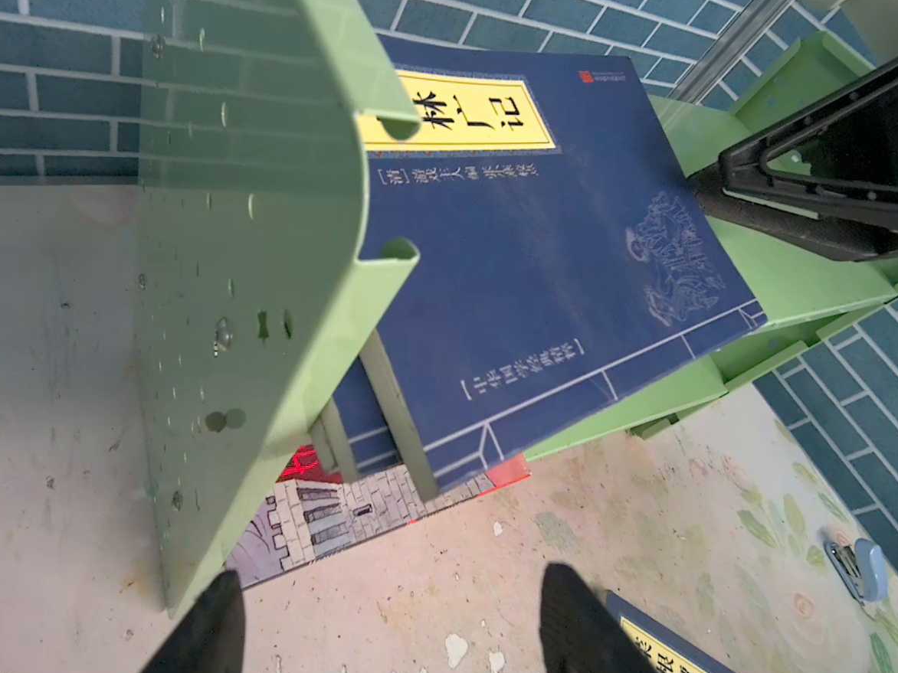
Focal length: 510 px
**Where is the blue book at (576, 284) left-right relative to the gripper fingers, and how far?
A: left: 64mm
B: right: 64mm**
B

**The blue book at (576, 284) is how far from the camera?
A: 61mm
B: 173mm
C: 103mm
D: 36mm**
B

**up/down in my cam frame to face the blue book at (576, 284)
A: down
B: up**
B

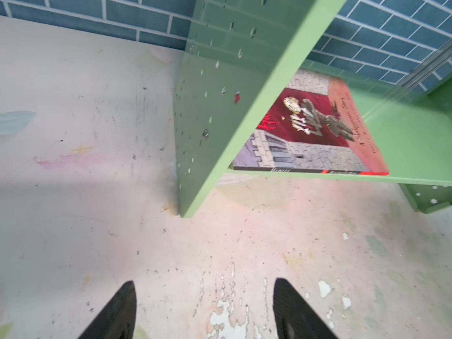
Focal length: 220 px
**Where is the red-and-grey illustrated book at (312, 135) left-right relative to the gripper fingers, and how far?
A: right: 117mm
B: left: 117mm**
A

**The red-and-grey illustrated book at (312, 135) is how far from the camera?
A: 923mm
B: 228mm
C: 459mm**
B

